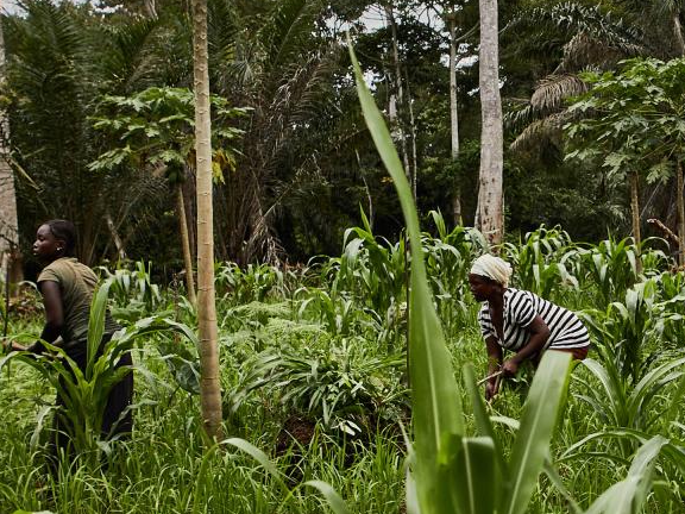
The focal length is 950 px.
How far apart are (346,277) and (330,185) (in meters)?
11.5

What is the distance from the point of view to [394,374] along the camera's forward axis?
4264mm

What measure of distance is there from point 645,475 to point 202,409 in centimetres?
277

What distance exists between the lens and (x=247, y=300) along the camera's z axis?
27.1ft

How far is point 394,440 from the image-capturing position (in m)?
4.07

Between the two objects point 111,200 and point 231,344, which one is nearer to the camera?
point 231,344

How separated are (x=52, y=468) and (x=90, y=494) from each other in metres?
0.53

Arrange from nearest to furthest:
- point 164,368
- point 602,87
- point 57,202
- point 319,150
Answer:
point 164,368
point 602,87
point 57,202
point 319,150

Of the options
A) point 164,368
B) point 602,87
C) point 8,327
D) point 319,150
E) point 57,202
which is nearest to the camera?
point 164,368

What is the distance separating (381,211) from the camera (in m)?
23.9

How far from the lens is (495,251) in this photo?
8.67 m

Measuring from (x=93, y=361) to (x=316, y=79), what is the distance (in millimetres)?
12568

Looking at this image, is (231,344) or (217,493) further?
(231,344)

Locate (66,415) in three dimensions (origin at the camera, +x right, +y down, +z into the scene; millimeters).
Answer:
(-1126, 656, 4098)

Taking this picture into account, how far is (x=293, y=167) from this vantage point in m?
17.5

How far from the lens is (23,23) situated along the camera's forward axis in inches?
540

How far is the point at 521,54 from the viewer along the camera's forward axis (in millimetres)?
22119

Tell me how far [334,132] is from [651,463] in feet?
52.2

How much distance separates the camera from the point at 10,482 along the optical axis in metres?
3.71

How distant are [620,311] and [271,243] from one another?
11.3m

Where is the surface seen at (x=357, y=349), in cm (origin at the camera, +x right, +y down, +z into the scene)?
(9, 49, 504)

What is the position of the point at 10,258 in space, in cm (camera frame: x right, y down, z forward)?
(-374, 1, 1136)

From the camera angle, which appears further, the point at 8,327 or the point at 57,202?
the point at 57,202
